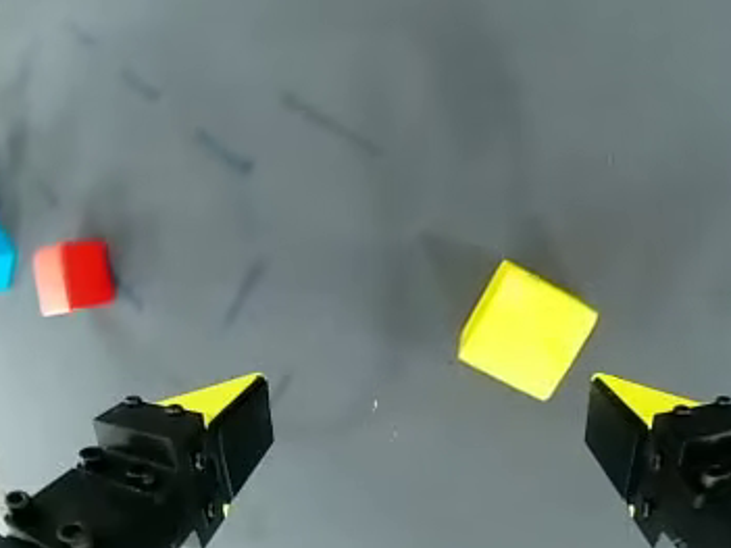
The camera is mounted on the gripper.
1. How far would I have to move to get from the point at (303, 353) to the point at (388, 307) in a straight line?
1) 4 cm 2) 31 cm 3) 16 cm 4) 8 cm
1)
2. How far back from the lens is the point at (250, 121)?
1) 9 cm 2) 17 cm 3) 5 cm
2)
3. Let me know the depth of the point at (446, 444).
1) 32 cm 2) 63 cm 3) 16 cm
3)
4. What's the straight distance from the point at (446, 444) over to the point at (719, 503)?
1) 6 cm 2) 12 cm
2)
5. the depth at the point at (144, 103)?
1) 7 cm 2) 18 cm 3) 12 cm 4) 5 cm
2)
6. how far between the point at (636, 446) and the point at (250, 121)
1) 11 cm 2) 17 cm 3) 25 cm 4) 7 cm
2)
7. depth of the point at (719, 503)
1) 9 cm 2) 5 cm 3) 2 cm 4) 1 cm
2)
